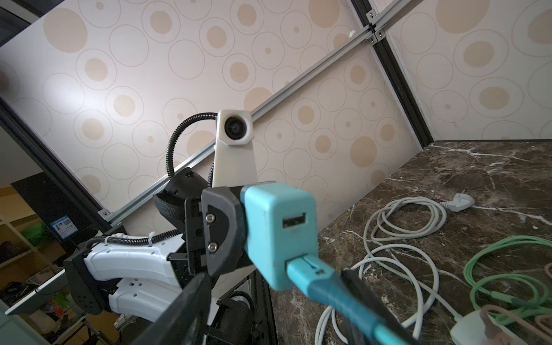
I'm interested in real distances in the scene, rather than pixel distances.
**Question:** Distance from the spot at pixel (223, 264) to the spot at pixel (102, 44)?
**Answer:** 28.7 inches.

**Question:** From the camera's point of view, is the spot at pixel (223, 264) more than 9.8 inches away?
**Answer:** No.

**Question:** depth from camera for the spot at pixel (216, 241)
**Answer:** 5.8 inches.

